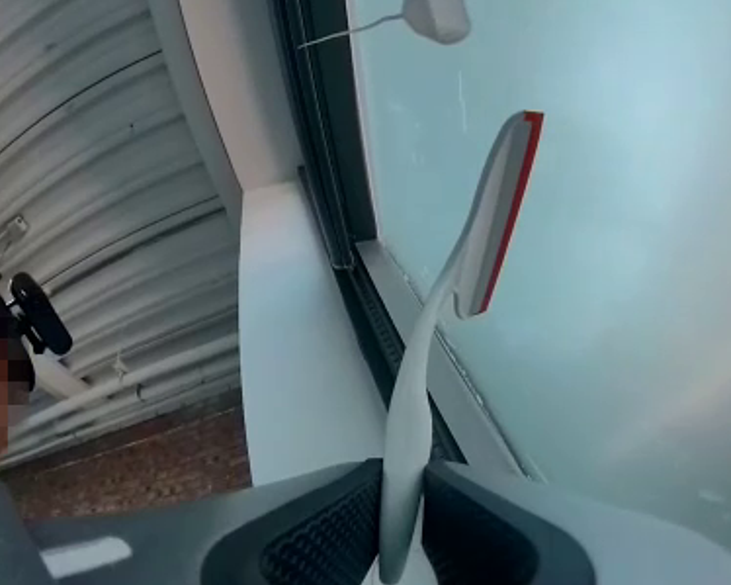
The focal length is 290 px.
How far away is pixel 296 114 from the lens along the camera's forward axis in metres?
0.43

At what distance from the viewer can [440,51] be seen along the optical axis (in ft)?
0.63

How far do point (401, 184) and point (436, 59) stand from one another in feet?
0.64

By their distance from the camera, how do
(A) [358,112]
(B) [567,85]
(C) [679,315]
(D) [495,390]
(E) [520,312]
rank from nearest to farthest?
(C) [679,315] < (B) [567,85] < (E) [520,312] < (D) [495,390] < (A) [358,112]

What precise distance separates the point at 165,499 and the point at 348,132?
193.2 cm

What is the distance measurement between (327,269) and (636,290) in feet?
2.20

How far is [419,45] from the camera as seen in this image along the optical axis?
21.9cm

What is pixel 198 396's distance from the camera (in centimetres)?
165.5

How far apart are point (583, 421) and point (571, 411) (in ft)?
0.04

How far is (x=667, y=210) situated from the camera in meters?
0.08

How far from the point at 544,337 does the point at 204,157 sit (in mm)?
1297

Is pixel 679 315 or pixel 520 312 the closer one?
pixel 679 315

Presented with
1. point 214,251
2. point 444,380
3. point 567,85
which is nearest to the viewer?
point 567,85

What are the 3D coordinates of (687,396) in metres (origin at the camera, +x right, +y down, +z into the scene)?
(0.138, 0.043, 0.079)

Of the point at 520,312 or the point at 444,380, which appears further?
the point at 444,380

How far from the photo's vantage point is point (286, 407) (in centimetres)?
49.1

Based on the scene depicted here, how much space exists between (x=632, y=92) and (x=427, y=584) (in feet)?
1.64

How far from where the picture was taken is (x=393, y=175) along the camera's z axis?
1.355 feet

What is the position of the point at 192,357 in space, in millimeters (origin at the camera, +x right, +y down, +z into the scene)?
(-916, 322, 1465)

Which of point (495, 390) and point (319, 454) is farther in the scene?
point (319, 454)

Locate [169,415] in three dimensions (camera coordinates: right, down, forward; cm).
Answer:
(-126.0, 74.1, 165.2)

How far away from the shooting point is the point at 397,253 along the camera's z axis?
0.54 meters

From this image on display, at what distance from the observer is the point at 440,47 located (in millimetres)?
189
